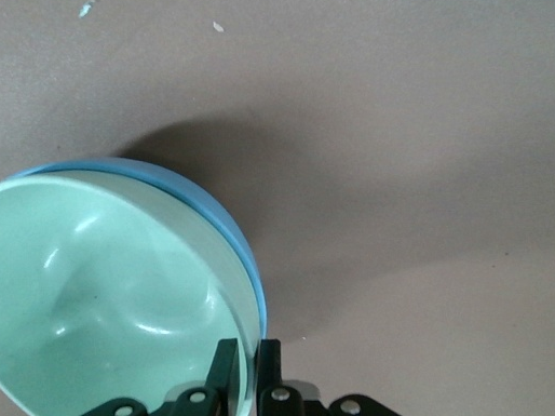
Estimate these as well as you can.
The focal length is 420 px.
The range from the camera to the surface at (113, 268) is 199 mm.
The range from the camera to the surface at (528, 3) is 170 mm.
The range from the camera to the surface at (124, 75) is 190 mm.
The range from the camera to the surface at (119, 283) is 202 mm.
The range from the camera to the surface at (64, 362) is 183 mm.
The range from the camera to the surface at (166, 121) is 197 mm.
